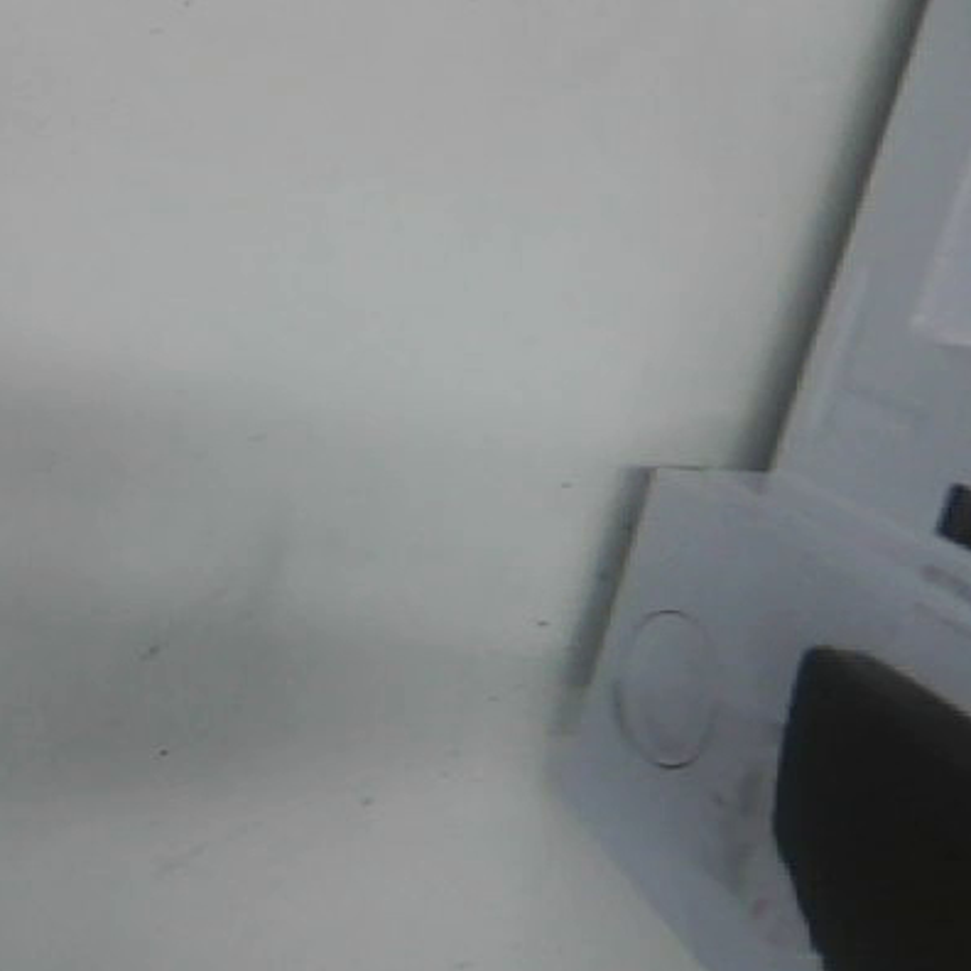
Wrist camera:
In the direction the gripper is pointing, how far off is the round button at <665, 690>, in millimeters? 145 millimeters or so.
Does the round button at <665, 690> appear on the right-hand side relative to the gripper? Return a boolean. true
